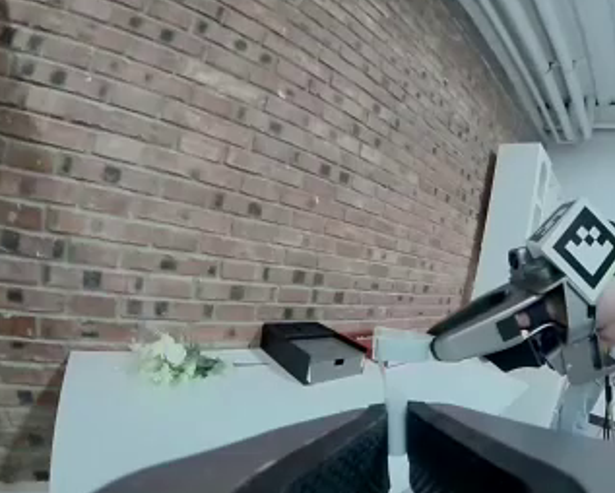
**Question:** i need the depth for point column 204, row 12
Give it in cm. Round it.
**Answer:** The camera is 67 centimetres from point column 204, row 12.

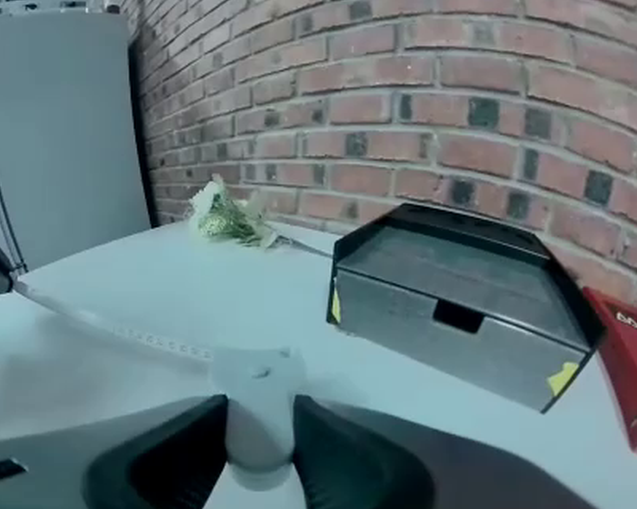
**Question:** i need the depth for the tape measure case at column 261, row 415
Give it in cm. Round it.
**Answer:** The camera is 9 centimetres from the tape measure case at column 261, row 415.

